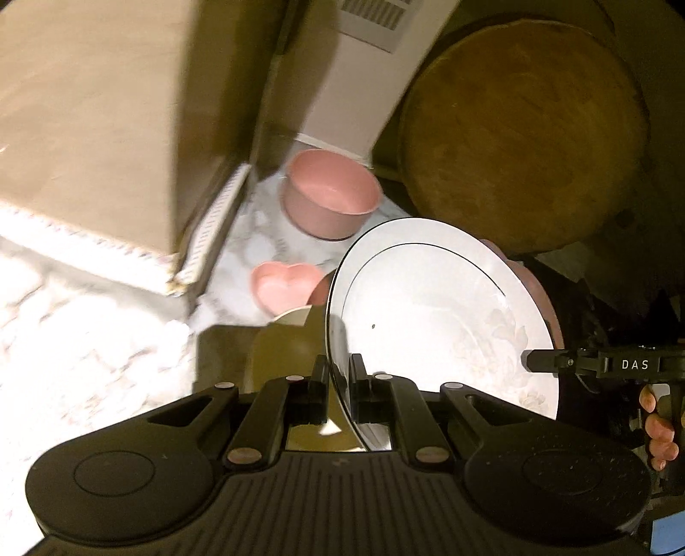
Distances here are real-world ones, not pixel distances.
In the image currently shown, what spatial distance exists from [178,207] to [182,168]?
0.03 m

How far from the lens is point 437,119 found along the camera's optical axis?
308mm

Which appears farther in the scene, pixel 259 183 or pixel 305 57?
pixel 259 183

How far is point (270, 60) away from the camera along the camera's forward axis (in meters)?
0.20

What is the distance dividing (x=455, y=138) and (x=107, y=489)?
39.4 cm

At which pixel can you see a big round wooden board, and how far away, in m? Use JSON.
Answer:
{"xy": [522, 137], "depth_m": 0.303}

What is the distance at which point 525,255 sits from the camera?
537mm

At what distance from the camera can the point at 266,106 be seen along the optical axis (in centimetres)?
23.8

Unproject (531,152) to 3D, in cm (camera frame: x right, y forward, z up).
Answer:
(23.5, 31.7, 16.1)

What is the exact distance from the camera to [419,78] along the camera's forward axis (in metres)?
0.28

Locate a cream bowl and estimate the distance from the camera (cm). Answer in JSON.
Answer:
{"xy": [291, 338], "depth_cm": 21.9}

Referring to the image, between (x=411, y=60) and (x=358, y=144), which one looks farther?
(x=358, y=144)

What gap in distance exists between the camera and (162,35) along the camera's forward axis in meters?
0.08

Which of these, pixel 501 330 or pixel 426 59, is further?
pixel 426 59

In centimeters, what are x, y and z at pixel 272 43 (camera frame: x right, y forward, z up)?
(-5.0, 18.9, 18.2)

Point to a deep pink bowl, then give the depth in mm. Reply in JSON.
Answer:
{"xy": [332, 195], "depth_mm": 399}

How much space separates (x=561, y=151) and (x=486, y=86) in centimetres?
13.6

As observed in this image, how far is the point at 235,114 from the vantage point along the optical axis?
0.22m

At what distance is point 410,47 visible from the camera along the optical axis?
26.2 cm

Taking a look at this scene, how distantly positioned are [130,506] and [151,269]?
194 millimetres

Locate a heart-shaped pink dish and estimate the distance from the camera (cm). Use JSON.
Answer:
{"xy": [285, 289], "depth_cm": 30.3}
